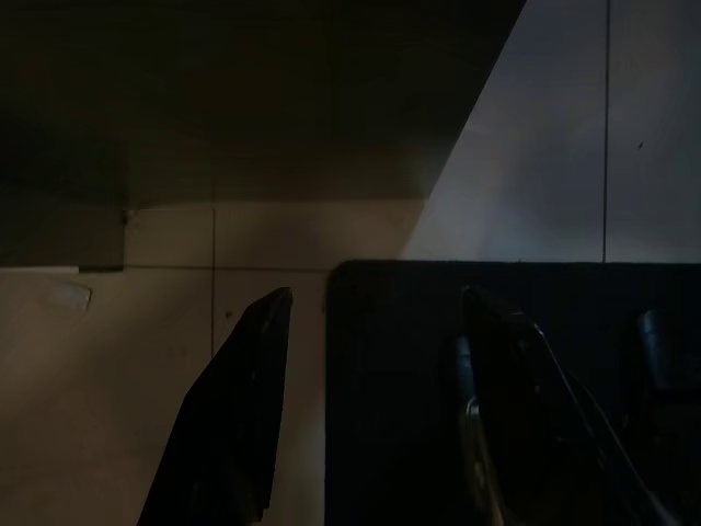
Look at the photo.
Question: distance from camera to pixel (459, 233) in centimetres? Say it as you would aloud.
Answer: Sixty-three centimetres.

Question: Need depth of pixel (55, 276) from the camera. In centimetres, please. Say it as you would aloud.
Answer: Seventy-one centimetres.

Question: Pixel (305, 220) from pixel (584, 207), distance in centimetres? Say it as you would aloud.
Answer: Forty-one centimetres.

